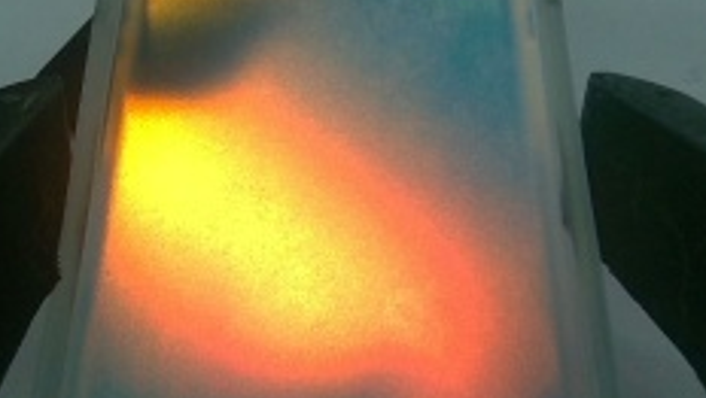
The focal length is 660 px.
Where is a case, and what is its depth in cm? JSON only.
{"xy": [327, 332], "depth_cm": 7.7}
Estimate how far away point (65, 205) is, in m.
0.084
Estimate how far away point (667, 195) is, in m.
0.076
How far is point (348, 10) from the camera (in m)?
0.098
